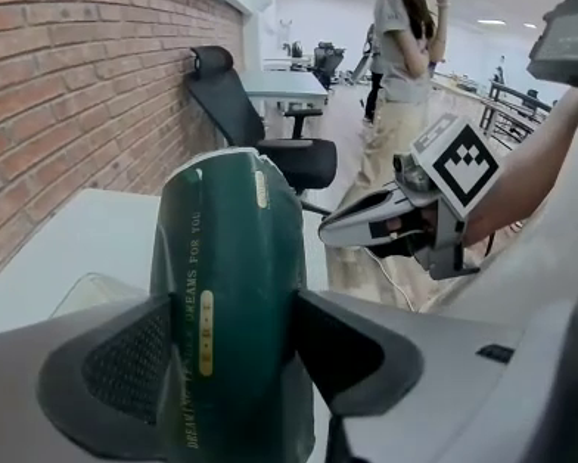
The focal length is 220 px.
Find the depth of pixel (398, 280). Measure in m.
about 1.31 metres

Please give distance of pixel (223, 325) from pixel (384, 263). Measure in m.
about 1.43 metres

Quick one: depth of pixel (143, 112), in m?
about 0.62 metres

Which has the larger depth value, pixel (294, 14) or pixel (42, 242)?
pixel (294, 14)

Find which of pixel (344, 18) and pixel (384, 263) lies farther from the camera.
pixel (344, 18)

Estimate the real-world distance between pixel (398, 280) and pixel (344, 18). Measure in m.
about 4.79 metres

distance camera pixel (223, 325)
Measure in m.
about 0.10 metres

